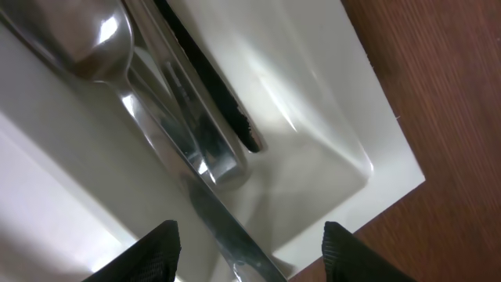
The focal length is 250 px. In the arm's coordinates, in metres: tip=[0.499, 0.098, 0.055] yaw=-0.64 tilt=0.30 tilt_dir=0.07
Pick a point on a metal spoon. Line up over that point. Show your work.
Metal spoon: pixel (77, 30)
Where the gripper would land: (226, 178)
Error right in the image ≈ -0.059 m
Error up in the image ≈ 0.074 m
Image right, in the arm's axes = (cos(yaw), sin(yaw)) = (cos(-0.64), sin(-0.64)) = (0.802, -0.597)
Image up, in the arm's axes = (-sin(yaw), cos(yaw)) = (0.597, 0.802)
Move = error right * image right + error up * image up = -0.059 * (0.802, -0.597) + 0.074 * (0.597, 0.802) = (-0.003, 0.095) m
Goal = tip + move = (0.499, 0.098) + (-0.003, 0.095) = (0.496, 0.193) m
Length of the move = sqrt((-0.003)^2 + 0.095^2) = 0.095 m
Already lined up (within 0.02 m)? 0.095 >= 0.02, so no
